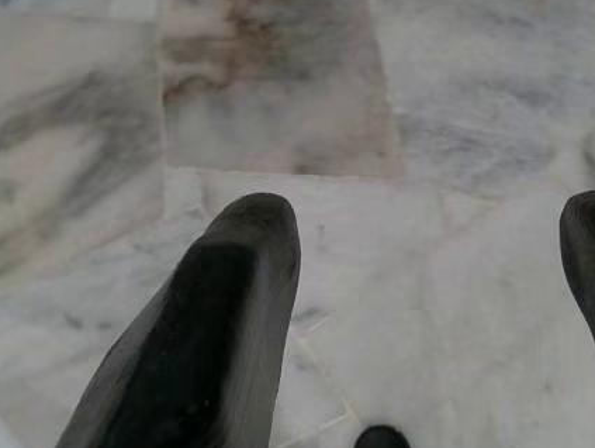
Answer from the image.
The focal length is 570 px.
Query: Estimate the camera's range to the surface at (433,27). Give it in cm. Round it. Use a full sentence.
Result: The camera sees the surface at (433,27) at a depth of 80 centimeters.
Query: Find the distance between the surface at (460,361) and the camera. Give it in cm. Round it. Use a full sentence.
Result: The surface at (460,361) has a depth from the camera of 67 centimeters.
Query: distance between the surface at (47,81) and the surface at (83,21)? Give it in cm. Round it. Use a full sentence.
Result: A straight line from the surface at (47,81) to the surface at (83,21) would be 11 centimeters long.
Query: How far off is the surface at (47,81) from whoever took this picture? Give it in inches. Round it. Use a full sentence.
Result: The distance between the lens and the surface at (47,81) is 35 inches.
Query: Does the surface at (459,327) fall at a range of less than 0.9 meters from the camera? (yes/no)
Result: Yes.
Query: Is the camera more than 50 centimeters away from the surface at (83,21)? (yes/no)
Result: Yes.
